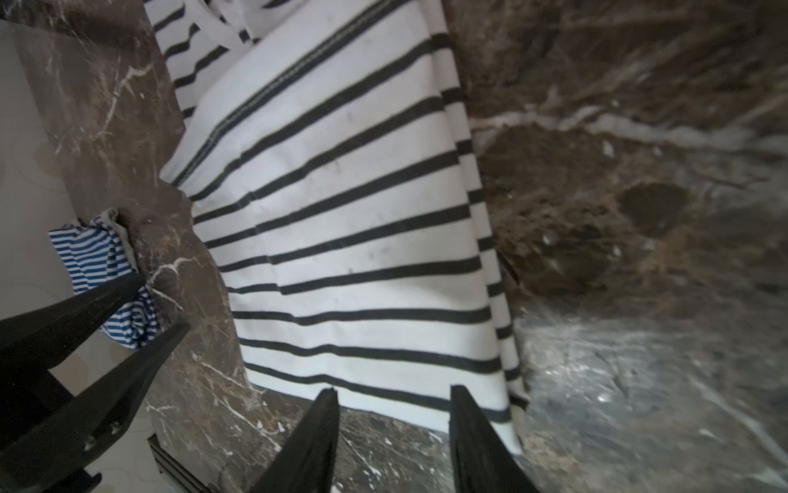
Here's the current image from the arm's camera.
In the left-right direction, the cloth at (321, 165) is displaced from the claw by 3 centimetres to the left.
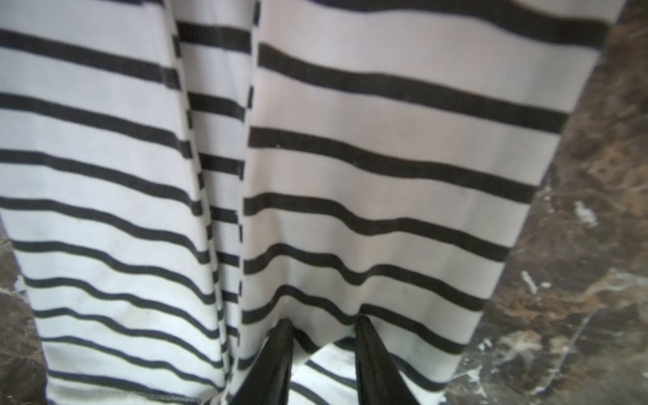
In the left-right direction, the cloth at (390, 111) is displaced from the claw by 2 centimetres to the right.
